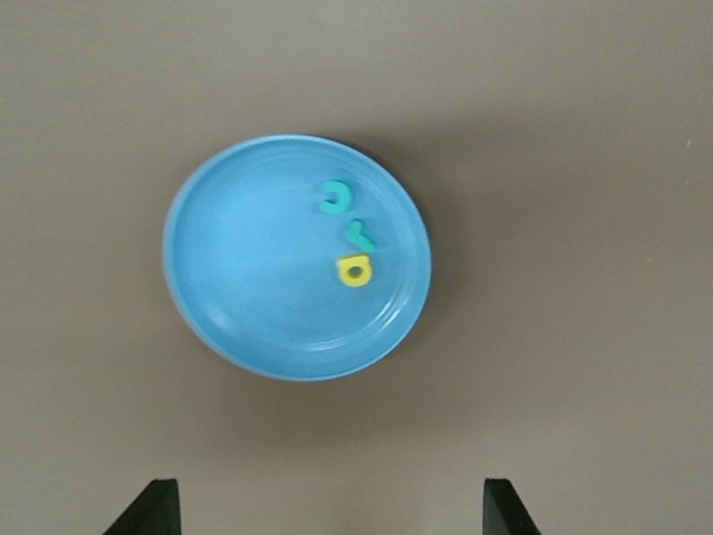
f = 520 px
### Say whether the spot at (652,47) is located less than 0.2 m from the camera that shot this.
Nope.

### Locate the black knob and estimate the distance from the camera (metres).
This photo doesn't show any black knob.

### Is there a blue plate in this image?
Yep.

